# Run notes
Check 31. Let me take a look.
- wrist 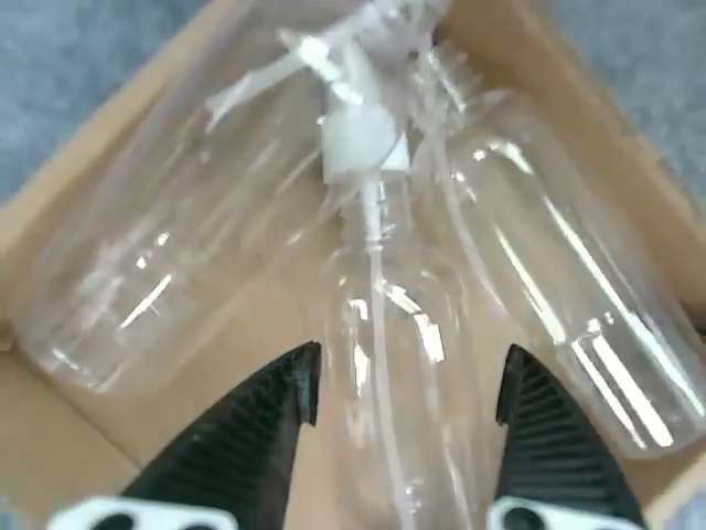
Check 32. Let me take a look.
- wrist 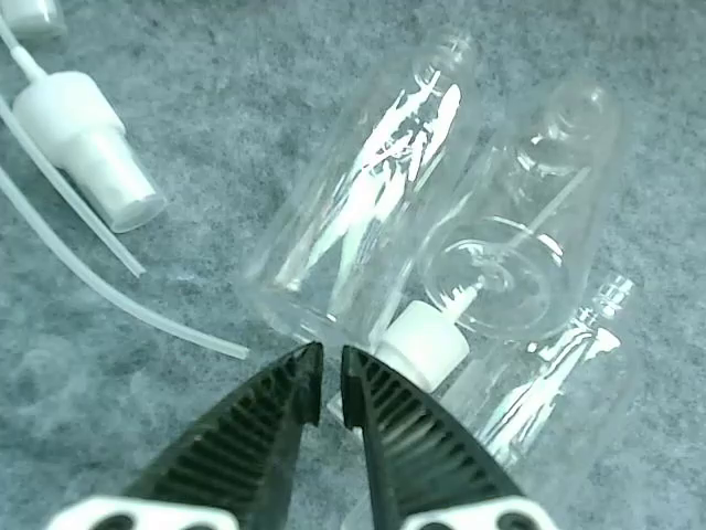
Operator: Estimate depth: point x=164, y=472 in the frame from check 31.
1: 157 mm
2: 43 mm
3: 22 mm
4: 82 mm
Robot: 4: 82 mm
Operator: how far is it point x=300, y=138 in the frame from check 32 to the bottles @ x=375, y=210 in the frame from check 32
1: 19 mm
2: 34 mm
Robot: 2: 34 mm
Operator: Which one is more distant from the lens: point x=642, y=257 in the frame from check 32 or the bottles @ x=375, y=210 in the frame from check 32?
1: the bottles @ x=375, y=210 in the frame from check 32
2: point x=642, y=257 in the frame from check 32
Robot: 2: point x=642, y=257 in the frame from check 32
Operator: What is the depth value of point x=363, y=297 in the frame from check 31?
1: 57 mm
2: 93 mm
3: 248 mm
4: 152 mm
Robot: 4: 152 mm
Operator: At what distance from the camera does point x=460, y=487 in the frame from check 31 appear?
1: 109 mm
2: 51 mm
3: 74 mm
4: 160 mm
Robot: 4: 160 mm
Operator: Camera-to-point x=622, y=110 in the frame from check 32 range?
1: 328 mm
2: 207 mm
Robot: 2: 207 mm
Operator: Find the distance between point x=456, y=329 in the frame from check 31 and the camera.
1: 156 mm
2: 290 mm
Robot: 1: 156 mm
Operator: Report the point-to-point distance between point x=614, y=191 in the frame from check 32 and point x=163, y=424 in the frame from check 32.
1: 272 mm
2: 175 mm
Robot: 2: 175 mm
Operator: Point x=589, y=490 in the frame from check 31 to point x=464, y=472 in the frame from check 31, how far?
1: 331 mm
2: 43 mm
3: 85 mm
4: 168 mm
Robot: 3: 85 mm
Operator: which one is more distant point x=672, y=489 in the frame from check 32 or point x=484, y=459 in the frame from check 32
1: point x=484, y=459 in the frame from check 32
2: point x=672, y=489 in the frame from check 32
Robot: 2: point x=672, y=489 in the frame from check 32
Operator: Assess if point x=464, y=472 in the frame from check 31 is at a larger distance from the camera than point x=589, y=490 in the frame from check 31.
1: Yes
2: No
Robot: 1: Yes
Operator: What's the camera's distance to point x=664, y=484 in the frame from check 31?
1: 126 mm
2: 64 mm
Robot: 1: 126 mm
